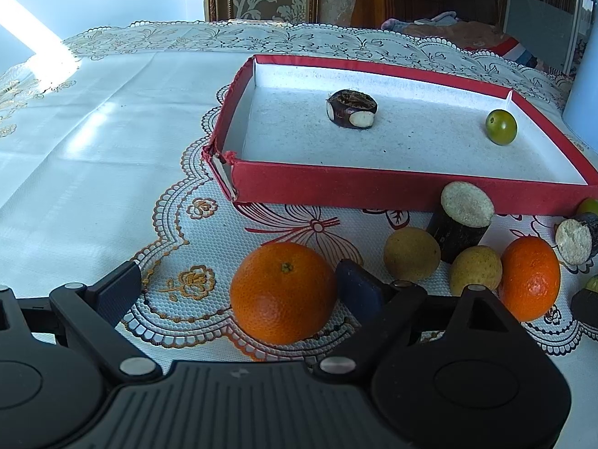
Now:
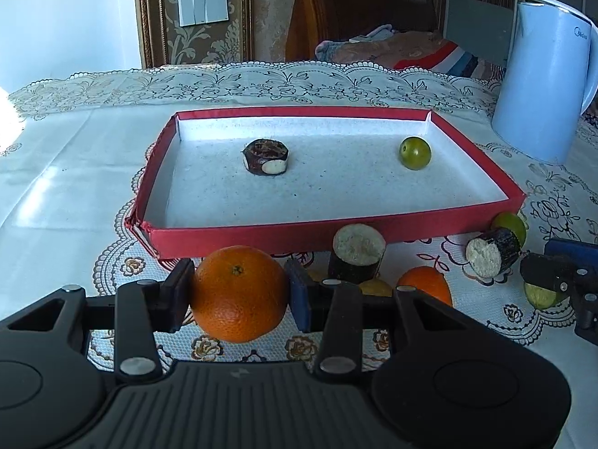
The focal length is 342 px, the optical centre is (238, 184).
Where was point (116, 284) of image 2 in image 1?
[180, 228]
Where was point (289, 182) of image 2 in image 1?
[377, 137]
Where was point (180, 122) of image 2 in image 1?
[257, 66]
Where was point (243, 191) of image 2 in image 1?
[328, 140]
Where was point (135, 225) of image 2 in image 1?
[215, 156]
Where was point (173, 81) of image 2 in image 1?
[242, 34]
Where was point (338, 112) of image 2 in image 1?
[423, 76]
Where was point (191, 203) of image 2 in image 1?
[270, 146]
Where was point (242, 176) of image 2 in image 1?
[326, 126]
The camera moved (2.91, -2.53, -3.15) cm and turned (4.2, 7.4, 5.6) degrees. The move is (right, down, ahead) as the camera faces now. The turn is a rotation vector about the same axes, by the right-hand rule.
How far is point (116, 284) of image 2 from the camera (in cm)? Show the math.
In image 1: (180, 228)
Lens distortion: too large to triangulate
Estimated depth ≈ 21.1 cm
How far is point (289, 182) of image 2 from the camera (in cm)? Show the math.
In image 1: (377, 137)
Lens distortion: too large to triangulate
Estimated depth ≈ 30.5 cm
